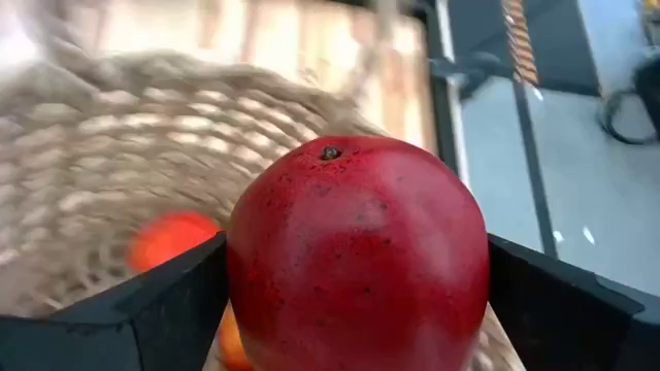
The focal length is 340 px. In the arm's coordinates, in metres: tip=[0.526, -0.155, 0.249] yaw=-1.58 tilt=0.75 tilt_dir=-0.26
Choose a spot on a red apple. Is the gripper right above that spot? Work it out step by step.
Red apple: pixel (355, 247)
Spot straight below the gripper: (359, 243)
Gap right in the picture ≈ -0.012 m
Gap up in the picture ≈ -0.008 m
Picture right, in the arm's axes = (cos(yaw), sin(yaw)) = (cos(-1.58), sin(-1.58)) = (-0.009, -1.000)
Picture up, in the arm's axes = (-sin(yaw), cos(yaw)) = (1.000, -0.009)
Move = gap right × picture right + gap up × picture up = -0.012 × (-0.009, -1.000) + (-0.008) × (1.000, -0.009) = (-0.008, 0.012) m
New position = tip + move = (0.526, -0.155) + (-0.008, 0.012) = (0.518, -0.143) m
Length of the move = √((-0.008)² + 0.012²) = 0.014 m
Lined up (within 0.02 m)? 0.014 < 0.02, so yes
